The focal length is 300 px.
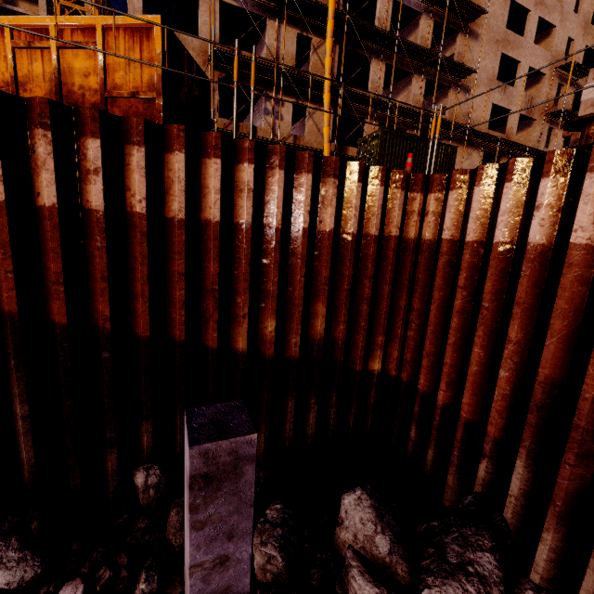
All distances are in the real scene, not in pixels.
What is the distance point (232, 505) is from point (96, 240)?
3.61 meters

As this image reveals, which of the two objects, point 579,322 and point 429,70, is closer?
point 579,322

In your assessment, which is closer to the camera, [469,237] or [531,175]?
[531,175]

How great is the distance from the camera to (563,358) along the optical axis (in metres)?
4.02

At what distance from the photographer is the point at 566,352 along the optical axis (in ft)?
13.1

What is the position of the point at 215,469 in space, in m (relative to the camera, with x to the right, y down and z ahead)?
(-0.72, 1.53, 2.64)

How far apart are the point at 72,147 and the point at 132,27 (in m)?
2.38

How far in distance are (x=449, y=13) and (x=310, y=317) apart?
101 ft

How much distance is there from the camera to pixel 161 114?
184 inches

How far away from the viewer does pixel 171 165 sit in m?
4.19

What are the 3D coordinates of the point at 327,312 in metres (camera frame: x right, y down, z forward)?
(0.58, 0.29, 5.71)

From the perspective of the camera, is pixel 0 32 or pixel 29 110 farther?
pixel 0 32

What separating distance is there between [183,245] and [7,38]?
4487 millimetres

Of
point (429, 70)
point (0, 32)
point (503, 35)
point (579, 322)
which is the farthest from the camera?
point (503, 35)

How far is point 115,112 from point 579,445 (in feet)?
27.1

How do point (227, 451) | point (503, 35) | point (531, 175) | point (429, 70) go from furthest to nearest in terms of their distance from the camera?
point (503, 35) → point (429, 70) → point (531, 175) → point (227, 451)

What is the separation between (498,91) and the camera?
26734mm

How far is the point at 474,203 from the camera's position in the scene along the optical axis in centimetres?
505

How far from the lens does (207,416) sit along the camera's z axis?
294 centimetres

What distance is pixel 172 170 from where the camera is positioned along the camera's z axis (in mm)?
4199

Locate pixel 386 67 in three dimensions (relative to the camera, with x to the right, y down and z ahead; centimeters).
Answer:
(704, -1805, 2334)

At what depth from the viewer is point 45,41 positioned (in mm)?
4699

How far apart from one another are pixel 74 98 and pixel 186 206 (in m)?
2.83
